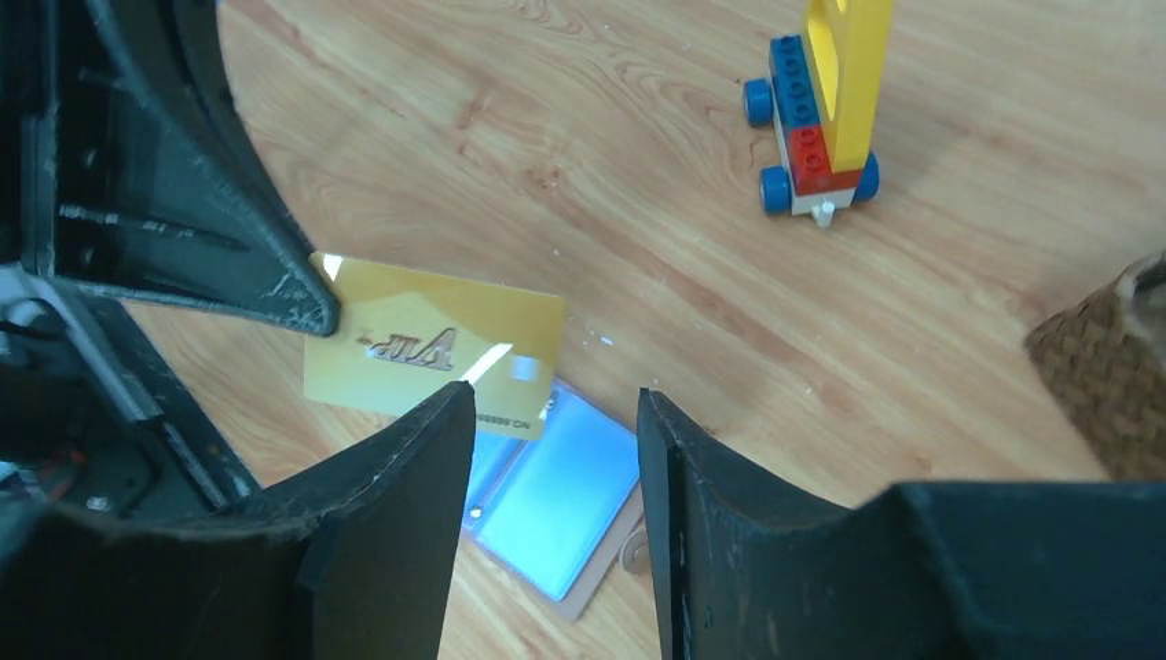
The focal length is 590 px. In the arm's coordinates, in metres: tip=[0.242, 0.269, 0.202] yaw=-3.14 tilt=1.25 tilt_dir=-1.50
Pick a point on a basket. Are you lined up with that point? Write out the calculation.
Basket: at (1095, 347)
Where the gripper would land if it went straight down: (642, 481)
Error right in the image ≈ 0.200 m
Error up in the image ≈ 0.043 m
Image right, in the arm's axes = (cos(yaw), sin(yaw)) = (cos(-3.14), sin(-3.14)) = (-1.000, -0.002)
Image up, in the arm's axes = (-sin(yaw), cos(yaw)) = (0.002, -1.000)
Move = error right * image right + error up * image up = 0.200 * (-1.000, -0.002) + 0.043 * (0.002, -1.000) = (-0.200, -0.043) m
Goal = tip + move = (0.242, 0.269) + (-0.200, -0.043) = (0.042, 0.226) m
Length of the move = sqrt((-0.200)^2 + (-0.043)^2) = 0.205 m
Lined up (within 0.02 m)? 0.205 >= 0.02, so no
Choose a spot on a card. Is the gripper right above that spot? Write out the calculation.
Card: at (435, 329)
Where the gripper would land if it went straight down: (642, 481)
Error right in the image ≈ -0.048 m
Error up in the image ≈ 0.032 m
Image right, in the arm's axes = (cos(yaw), sin(yaw)) = (cos(-3.14), sin(-3.14)) = (-1.000, -0.002)
Image up, in the arm's axes = (-sin(yaw), cos(yaw)) = (0.002, -1.000)
Move = error right * image right + error up * image up = -0.048 * (-1.000, -0.002) + 0.032 * (0.002, -1.000) = (0.048, -0.032) m
Goal = tip + move = (0.242, 0.269) + (0.048, -0.032) = (0.290, 0.237) m
Length of the move = sqrt(0.048^2 + (-0.032)^2) = 0.058 m
Lined up (within 0.02 m)? 0.058 >= 0.02, so no
